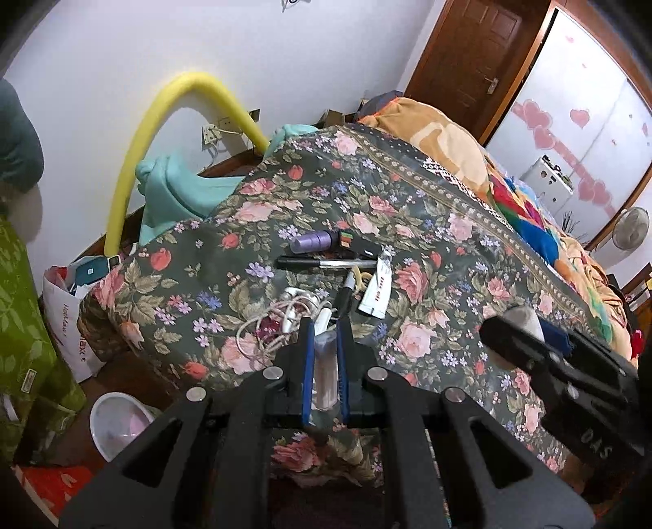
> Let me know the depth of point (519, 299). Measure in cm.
38.5
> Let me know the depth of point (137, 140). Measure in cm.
53.6
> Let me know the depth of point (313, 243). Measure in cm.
28.1
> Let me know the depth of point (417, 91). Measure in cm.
211.0
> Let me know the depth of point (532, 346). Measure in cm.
8.7
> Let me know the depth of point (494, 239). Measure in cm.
41.2
